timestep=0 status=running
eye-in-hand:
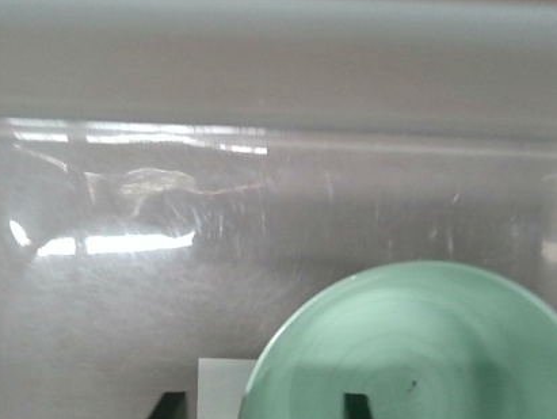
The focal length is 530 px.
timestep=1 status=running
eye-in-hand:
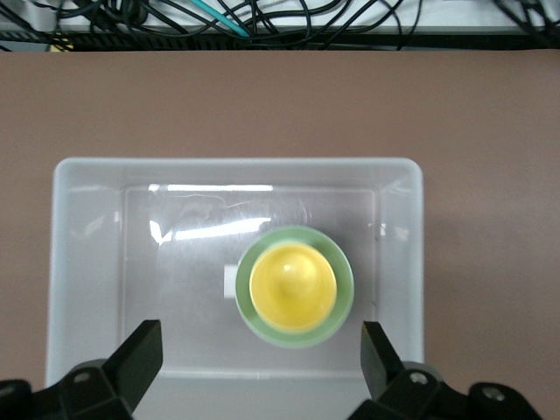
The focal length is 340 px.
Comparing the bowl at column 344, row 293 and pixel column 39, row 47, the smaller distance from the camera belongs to the bowl at column 344, row 293.
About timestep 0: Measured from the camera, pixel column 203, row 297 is 20.9 cm away.
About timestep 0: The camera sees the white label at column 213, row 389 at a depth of 20.7 cm.
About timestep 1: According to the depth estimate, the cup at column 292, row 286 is 30.8 cm from the camera.
